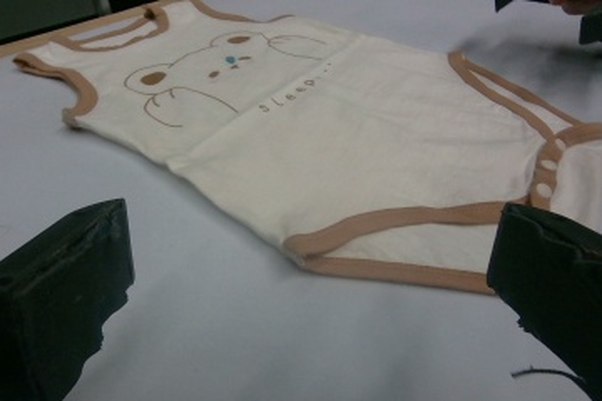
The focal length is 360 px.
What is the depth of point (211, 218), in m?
0.189
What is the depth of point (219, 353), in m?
0.138
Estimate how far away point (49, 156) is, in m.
0.230
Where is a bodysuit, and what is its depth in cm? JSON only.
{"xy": [357, 142], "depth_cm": 23.6}
